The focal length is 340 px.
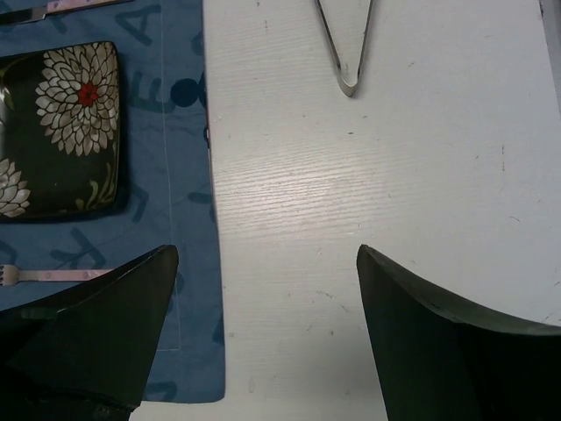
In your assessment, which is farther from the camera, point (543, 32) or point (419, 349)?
point (543, 32)

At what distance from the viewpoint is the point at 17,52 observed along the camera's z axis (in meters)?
0.424

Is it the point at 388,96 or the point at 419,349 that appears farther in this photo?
the point at 388,96

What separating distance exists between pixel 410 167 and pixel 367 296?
0.747 ft

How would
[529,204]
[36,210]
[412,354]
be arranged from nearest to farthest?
[412,354] → [529,204] → [36,210]

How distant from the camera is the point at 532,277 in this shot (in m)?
0.299

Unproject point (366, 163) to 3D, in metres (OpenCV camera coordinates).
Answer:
(0.084, -0.051, 0.336)

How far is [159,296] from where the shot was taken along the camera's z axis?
0.132 m

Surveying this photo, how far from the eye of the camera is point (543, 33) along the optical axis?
0.321 meters

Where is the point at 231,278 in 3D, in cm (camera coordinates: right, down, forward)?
(-4.9, 6.3, 34.7)

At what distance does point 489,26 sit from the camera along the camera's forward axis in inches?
12.98

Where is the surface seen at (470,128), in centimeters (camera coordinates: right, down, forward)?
(18.0, -8.3, 32.3)

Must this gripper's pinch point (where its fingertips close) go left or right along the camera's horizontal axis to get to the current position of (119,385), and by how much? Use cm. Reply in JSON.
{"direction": "left", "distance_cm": 4.1}

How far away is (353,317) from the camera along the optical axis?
0.322 metres

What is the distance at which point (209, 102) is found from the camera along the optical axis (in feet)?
1.226

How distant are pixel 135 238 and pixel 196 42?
0.228 meters

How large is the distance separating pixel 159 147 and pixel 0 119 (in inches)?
8.22

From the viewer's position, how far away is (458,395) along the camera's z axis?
2.66 inches

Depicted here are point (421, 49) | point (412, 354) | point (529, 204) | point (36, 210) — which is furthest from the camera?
point (36, 210)

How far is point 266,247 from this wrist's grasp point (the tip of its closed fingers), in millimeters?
196

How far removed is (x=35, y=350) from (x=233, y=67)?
361 millimetres

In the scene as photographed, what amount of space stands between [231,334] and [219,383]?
0.050 meters

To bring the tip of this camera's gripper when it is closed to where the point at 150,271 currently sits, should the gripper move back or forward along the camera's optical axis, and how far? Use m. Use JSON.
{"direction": "back", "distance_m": 0.028}

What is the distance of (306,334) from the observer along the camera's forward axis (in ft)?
1.078

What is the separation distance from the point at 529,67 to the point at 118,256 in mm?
451

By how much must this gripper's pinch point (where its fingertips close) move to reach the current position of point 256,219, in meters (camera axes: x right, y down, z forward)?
(-0.018, -0.013, 0.200)
